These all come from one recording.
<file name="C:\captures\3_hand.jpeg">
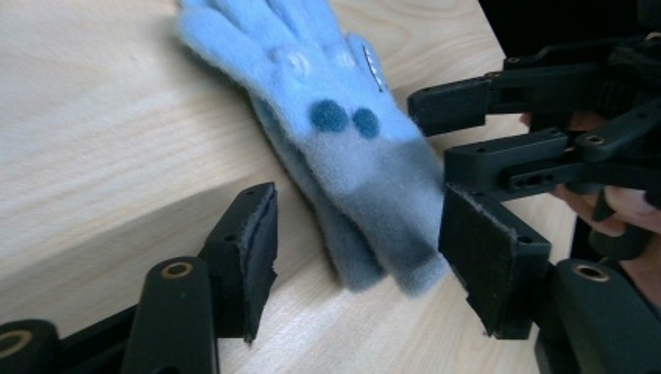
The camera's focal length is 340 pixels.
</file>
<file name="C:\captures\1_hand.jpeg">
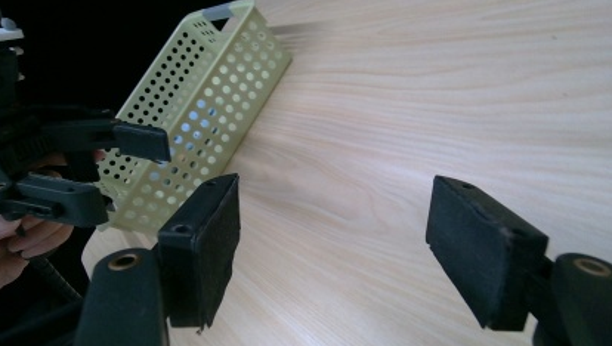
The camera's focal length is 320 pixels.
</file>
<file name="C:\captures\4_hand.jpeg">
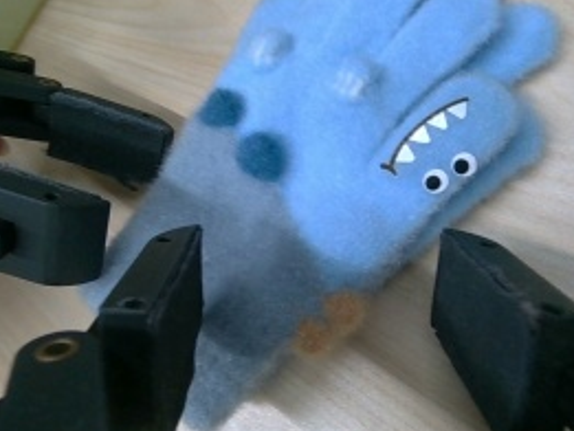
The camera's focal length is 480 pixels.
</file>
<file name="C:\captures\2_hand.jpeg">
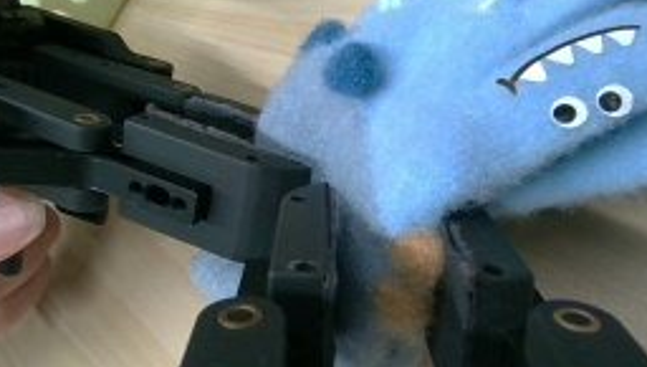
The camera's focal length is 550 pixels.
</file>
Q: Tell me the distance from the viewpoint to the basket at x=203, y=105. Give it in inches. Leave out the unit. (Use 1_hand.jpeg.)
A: 13.5
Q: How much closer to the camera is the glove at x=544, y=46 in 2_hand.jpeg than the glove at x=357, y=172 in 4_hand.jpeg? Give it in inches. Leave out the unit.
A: 1.2
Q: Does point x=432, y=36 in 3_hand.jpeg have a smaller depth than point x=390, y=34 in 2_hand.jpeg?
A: No
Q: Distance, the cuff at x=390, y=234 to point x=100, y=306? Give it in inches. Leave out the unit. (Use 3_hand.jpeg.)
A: 3.2
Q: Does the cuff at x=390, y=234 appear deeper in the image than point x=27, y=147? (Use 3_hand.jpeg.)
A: Yes
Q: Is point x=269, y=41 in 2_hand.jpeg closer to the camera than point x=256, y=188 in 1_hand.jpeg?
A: Yes
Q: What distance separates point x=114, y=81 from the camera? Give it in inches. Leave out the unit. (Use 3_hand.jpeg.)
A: 3.7
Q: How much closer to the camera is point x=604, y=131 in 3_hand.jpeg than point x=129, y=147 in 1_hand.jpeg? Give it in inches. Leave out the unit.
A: 4.6
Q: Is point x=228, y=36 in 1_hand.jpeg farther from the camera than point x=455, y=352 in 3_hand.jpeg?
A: Yes
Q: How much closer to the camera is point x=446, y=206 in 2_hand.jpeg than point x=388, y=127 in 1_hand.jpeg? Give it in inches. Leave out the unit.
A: 7.1
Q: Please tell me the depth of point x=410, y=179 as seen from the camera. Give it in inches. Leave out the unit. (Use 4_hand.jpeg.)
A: 4.5
